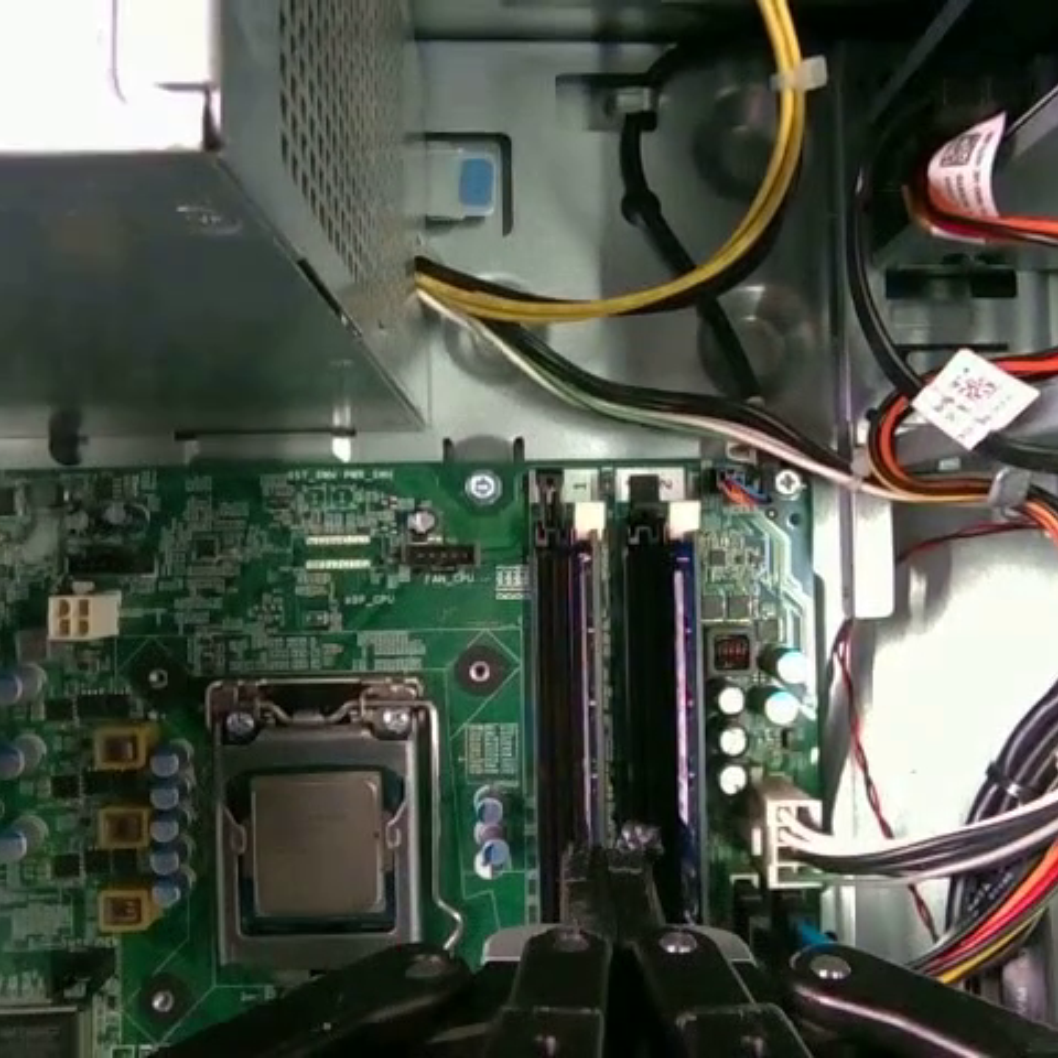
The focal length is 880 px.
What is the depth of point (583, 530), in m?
0.190
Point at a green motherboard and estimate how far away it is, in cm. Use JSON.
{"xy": [402, 662], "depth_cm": 20.6}
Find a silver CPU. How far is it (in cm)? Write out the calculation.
Pixel: (316, 849)
Opposite edges: (315, 771), (321, 921)
Span in pixels = √((321 − 315)² + (921 − 771)²) = 150 px
True span ≈ 3.4 cm
Depth = focal length × true span / span in pixels = 880 × 3.4 / 150 = 19.9 cm
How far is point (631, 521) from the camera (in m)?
0.197
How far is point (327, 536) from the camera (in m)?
0.206
